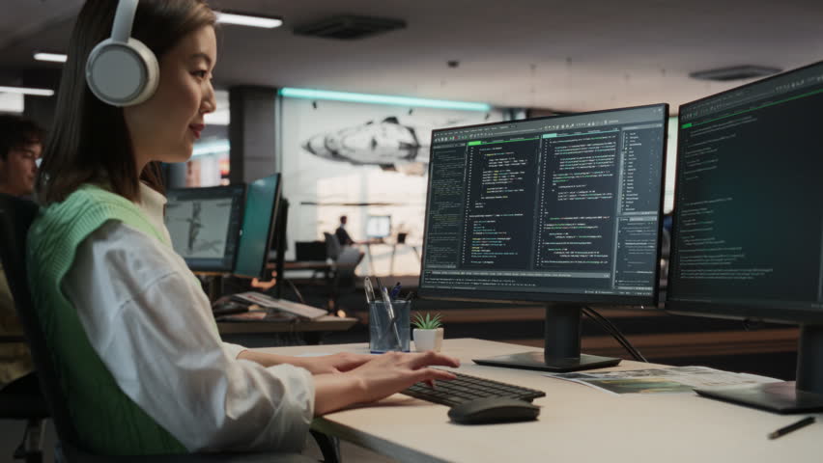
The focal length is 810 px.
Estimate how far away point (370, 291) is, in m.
1.896
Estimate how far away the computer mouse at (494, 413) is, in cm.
113.6
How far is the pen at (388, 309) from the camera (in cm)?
185.8
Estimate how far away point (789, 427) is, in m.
1.093
